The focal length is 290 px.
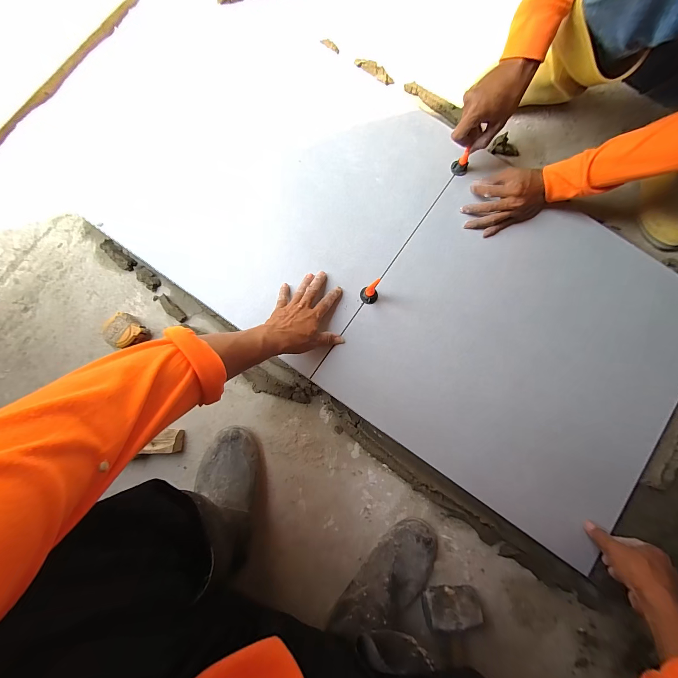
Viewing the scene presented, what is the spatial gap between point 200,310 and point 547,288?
69.0 cm

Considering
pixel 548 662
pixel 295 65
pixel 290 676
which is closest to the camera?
pixel 290 676

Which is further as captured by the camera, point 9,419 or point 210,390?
point 210,390

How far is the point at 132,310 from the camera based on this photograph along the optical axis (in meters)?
0.582

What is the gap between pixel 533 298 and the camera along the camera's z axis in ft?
1.869

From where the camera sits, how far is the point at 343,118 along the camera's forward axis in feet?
2.012

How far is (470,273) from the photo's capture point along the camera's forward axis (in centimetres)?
57.2

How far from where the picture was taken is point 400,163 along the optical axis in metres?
0.603

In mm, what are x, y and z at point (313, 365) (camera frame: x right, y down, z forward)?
(-48, 50, 542)

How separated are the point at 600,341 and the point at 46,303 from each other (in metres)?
1.113

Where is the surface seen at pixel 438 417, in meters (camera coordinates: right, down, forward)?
(0.186, 0.147, 0.538)

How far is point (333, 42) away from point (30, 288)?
85.8 cm

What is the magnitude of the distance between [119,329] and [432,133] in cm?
75.2

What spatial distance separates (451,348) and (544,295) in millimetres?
218

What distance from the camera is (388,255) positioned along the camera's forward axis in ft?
1.891

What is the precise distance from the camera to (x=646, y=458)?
0.540 m

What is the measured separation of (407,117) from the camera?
2.031 ft

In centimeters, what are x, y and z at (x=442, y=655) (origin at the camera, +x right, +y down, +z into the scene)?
(17.6, 53.8, 49.0)

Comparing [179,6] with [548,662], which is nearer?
[548,662]

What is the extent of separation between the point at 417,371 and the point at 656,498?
0.506m

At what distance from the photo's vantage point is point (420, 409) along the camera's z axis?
0.540m

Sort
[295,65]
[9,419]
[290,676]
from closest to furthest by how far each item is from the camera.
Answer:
1. [9,419]
2. [290,676]
3. [295,65]
